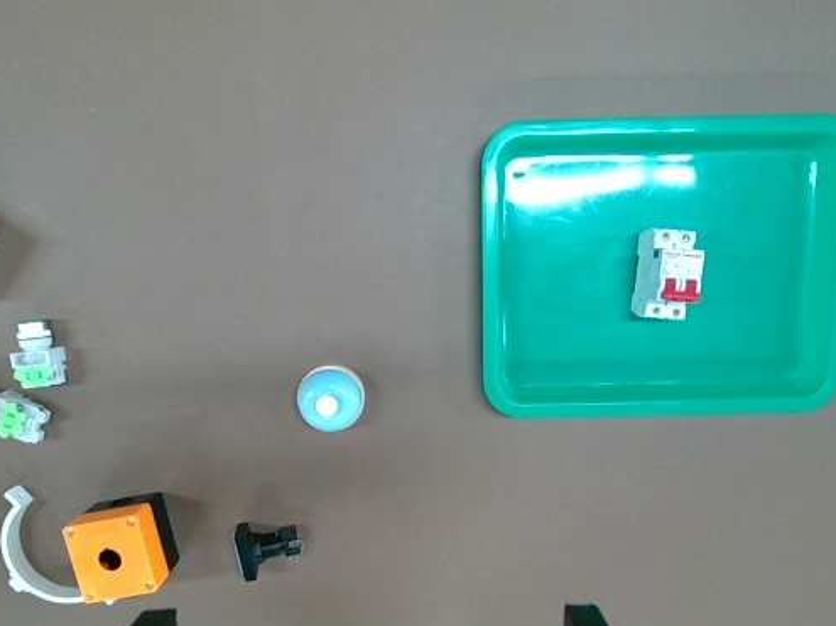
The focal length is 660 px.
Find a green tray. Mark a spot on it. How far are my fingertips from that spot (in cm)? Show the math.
Where the fingertips would meet: at (371, 618), depth ≈ 16.4 cm
Green tray: at (546, 378), depth ≈ 63.0 cm
Forward = object depth - fingertip depth = 63.0 - 16.4 = 46.6 cm
Right of the fingertips ≈ 13.8 cm
Down from the fingertips ≈ -6.2 cm
Distance = √(forward² + right² + down²) = √(46.6² + 13.8² + (-6.2)²) = 49.0 cm
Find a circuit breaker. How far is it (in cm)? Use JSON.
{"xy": [671, 274], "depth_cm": 54.7}
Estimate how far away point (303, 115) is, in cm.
59.0
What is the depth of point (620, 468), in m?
0.65
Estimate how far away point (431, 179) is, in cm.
59.9
